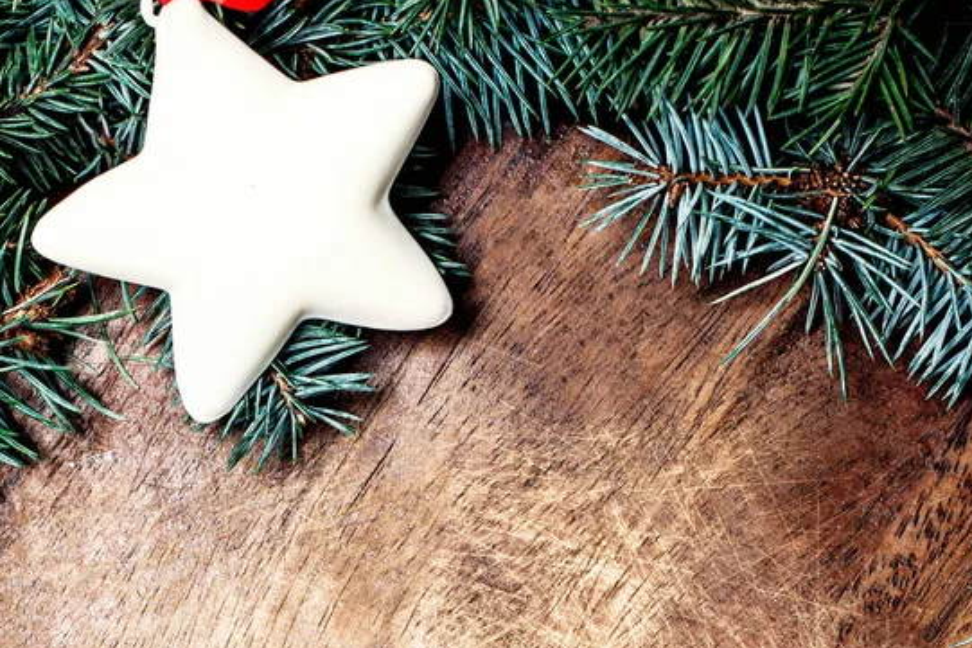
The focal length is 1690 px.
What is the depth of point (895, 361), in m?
0.38
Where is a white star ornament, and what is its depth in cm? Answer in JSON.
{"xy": [256, 205], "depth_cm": 35.8}
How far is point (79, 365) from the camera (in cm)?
38.9
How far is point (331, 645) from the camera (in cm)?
38.9
